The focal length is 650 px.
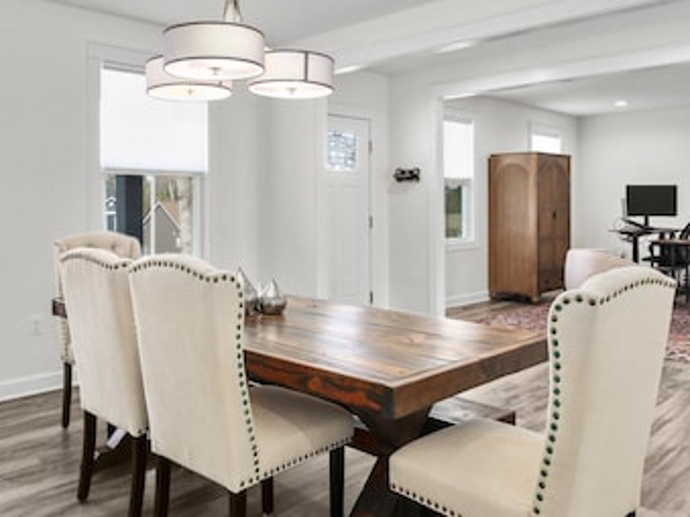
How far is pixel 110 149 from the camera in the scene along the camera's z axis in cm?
446

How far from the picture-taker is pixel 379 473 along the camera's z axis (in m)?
2.21

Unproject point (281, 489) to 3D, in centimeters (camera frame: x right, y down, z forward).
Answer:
(-28, 100, 290)

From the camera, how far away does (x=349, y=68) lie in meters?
4.76

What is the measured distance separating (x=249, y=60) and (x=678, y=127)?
27.7ft

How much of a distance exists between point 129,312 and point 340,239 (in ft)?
13.3

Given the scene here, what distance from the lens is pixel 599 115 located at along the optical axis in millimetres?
9621

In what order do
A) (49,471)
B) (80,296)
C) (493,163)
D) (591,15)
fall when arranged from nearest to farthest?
(80,296) < (49,471) < (591,15) < (493,163)

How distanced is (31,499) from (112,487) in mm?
327

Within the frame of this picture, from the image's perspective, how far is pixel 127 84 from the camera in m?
4.54

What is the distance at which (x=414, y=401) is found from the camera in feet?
6.05

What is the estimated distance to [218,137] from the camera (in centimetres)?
507

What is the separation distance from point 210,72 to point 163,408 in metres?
1.25

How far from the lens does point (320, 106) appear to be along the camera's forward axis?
17.2ft

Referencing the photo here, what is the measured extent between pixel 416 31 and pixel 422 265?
8.69ft

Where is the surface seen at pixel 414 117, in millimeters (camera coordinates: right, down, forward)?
(683, -1428, 6416)

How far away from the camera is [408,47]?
4362 millimetres

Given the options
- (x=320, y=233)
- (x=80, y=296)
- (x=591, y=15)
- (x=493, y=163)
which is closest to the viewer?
(x=80, y=296)

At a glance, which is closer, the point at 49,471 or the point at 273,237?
the point at 49,471

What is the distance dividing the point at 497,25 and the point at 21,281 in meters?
3.40

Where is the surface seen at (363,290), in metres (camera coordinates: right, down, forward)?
(0.17, 0.30, 6.56)

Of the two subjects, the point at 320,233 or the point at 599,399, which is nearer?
the point at 599,399

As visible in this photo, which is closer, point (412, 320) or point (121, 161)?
point (412, 320)
